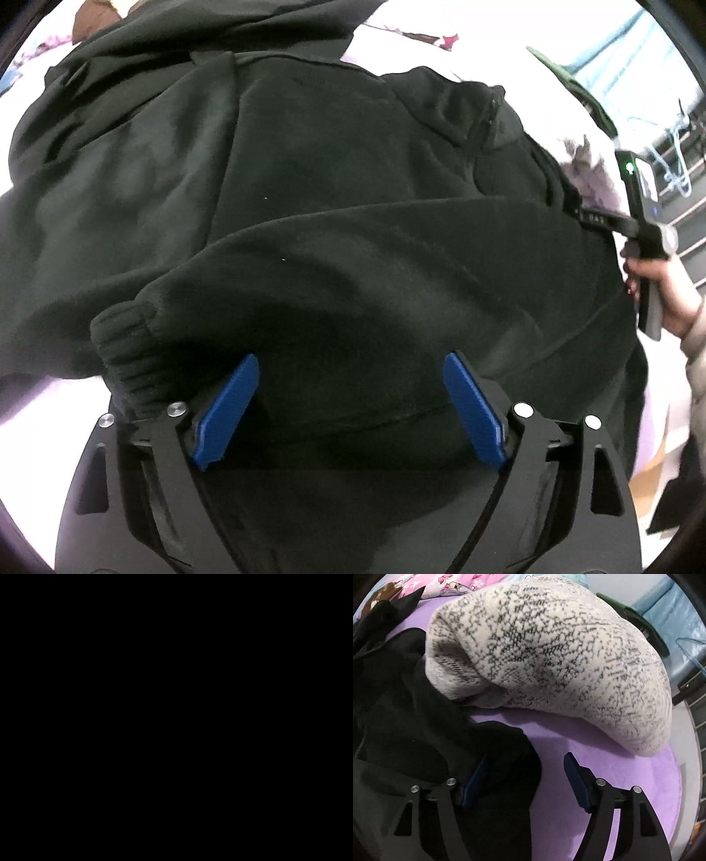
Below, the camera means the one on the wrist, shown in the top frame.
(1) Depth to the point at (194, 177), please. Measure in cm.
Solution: Around 13.7 centimetres.
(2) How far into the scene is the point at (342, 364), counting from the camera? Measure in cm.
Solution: Around 12.3 centimetres.
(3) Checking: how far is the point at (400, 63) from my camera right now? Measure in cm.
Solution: Around 34.8 centimetres.
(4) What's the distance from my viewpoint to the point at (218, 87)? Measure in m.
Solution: Around 0.155 metres.
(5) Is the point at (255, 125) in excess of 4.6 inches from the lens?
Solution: Yes.
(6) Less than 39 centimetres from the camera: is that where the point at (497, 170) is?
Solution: Yes.
